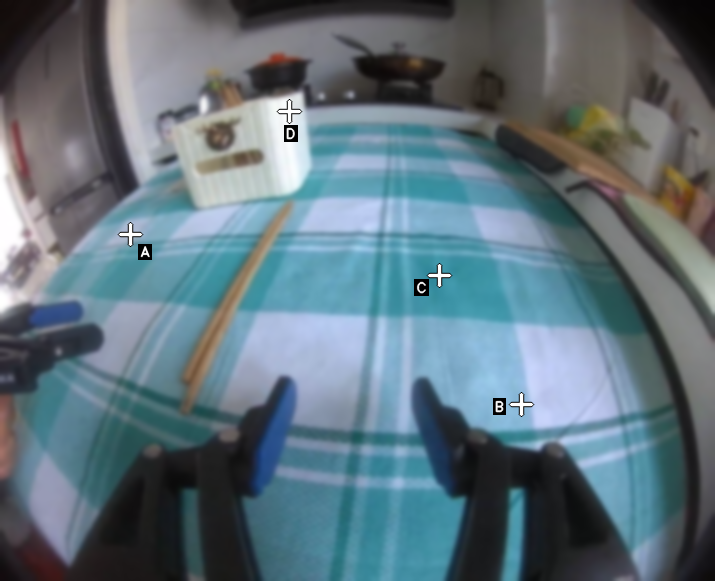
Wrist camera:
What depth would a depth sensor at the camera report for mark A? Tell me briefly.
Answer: Maybe 295 mm.
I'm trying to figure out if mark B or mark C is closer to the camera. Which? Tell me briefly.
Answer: Mark B is nearer.
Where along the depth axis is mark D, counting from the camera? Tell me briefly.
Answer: About 238 mm from the camera.
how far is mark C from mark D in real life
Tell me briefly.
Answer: About 237 mm apart.
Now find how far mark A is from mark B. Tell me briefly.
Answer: Estimated: 481 mm.
